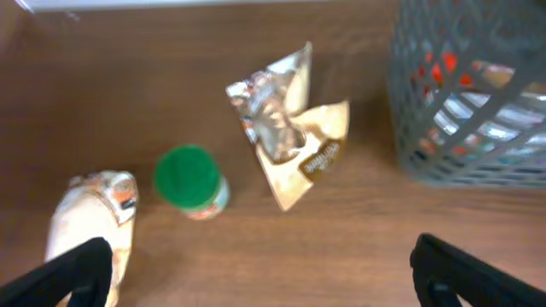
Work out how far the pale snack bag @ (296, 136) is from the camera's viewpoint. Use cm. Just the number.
35.8

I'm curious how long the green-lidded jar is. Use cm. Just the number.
9.2

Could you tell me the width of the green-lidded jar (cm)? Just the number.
6.0

